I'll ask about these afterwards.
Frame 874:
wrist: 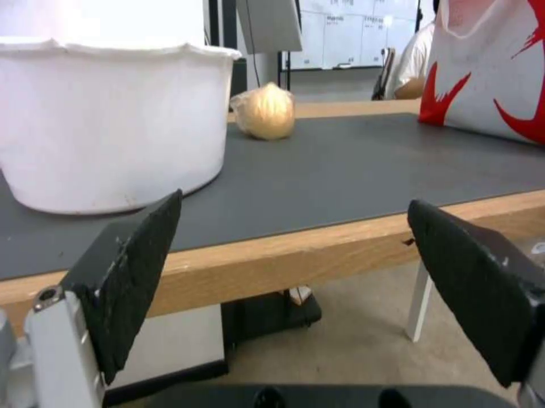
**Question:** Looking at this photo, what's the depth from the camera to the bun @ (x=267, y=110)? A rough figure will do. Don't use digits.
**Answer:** forty centimetres

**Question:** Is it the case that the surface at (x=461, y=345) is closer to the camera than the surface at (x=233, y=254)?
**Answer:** nope

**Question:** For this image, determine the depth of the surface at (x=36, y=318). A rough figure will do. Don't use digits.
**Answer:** seven centimetres

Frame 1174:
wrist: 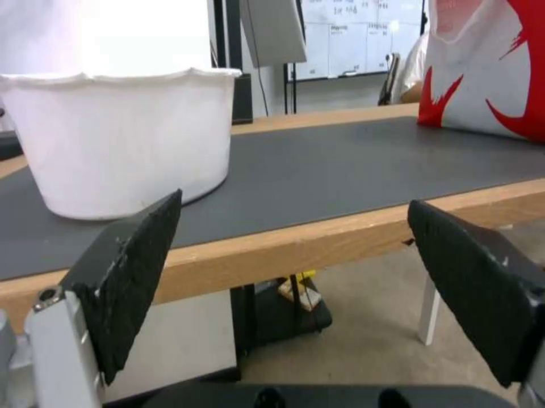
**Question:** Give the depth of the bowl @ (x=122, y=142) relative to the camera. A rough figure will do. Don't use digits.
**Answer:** twenty-three centimetres

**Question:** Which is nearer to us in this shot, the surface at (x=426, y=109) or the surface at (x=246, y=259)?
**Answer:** the surface at (x=246, y=259)

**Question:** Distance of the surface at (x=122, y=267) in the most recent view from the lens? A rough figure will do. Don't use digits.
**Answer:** nine centimetres

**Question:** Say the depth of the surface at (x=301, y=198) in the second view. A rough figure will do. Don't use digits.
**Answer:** twenty-nine centimetres

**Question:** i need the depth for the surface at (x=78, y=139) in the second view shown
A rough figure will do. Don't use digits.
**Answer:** twenty-two centimetres

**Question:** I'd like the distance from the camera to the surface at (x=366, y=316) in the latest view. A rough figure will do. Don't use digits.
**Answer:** one hundred thirty-three centimetres

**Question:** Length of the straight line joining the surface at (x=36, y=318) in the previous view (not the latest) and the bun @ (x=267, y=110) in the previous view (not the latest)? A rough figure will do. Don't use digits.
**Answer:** thirty-six centimetres

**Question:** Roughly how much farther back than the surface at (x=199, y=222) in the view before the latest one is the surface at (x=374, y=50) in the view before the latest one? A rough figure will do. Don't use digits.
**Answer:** two hundred eighty-two centimetres

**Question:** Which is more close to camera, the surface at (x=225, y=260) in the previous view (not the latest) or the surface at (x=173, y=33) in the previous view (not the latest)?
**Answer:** the surface at (x=225, y=260) in the previous view (not the latest)

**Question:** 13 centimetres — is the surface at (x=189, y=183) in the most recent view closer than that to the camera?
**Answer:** nope

